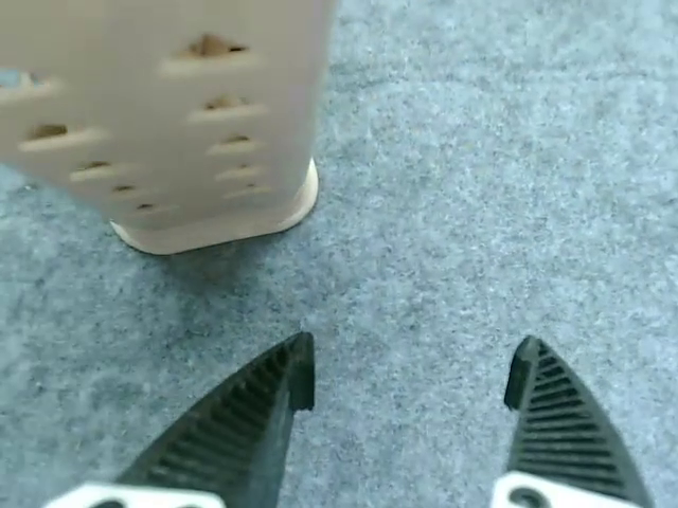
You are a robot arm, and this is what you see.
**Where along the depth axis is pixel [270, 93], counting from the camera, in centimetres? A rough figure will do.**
9 centimetres

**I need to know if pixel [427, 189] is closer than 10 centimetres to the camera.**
No

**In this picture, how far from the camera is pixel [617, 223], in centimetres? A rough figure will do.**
19 centimetres

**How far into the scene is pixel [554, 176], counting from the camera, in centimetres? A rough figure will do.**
19 centimetres

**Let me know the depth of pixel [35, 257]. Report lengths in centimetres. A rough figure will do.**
16 centimetres

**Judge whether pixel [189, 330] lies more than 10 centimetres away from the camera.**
Yes

